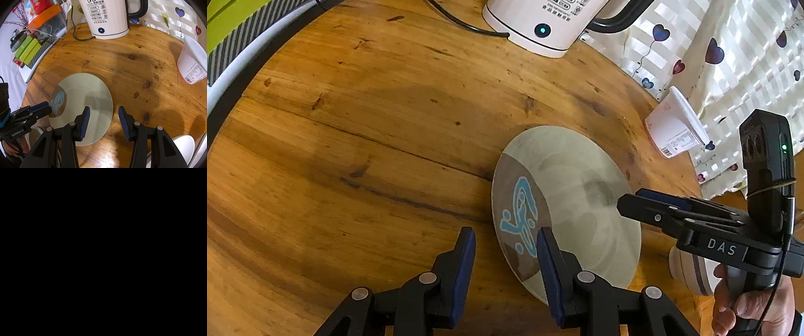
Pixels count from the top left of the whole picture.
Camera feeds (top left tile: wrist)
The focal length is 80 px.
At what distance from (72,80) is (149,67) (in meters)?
0.18

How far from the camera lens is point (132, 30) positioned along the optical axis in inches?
8.96

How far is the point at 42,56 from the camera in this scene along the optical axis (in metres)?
0.33

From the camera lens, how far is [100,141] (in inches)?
4.98

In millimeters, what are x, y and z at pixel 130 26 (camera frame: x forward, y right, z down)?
(239, 111, -248)

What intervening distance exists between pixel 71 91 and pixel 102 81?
0.242ft

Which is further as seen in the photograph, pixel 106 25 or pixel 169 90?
pixel 106 25

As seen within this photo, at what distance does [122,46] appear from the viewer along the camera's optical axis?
0.653 ft

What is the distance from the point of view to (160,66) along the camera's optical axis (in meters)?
0.15

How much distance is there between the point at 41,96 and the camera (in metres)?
0.20

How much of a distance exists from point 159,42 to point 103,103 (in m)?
0.27

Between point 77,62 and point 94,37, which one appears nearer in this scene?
point 77,62

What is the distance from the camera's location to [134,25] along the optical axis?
0.790ft

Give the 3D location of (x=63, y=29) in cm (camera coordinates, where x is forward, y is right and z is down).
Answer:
(38.6, -27.4, -39.6)

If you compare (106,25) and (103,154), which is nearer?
(103,154)

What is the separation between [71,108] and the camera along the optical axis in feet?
0.51

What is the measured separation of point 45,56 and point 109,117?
38.2 centimetres

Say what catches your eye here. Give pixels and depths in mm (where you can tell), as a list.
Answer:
- white bowl (183, 145)
- lidded white tub (192, 63)
- round wooden table (129, 67): 170 mm
- pale grey-green plate (82, 103): 153 mm
- kettle (107, 19): 157 mm
